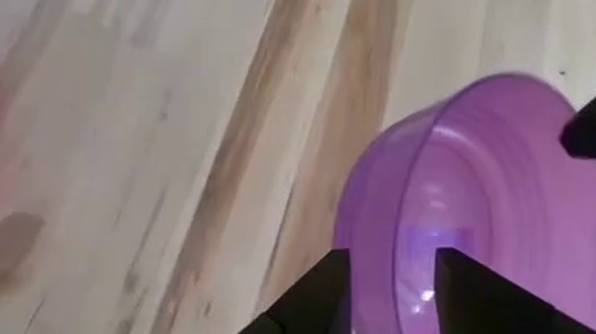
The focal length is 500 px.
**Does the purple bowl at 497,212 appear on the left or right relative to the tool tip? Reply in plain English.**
Compared with the jaws, the purple bowl at 497,212 is off to the right.

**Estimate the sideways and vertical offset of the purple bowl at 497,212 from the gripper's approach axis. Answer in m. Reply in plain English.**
The in-plane displacement from the gripper axis to the purple bowl at 497,212 amounts to 0.047 m right and 0.025 m down.

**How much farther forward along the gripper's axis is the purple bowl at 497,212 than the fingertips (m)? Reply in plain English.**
The fingertips would draw even with the purple bowl at 497,212 after a forward move of 0.088 m.

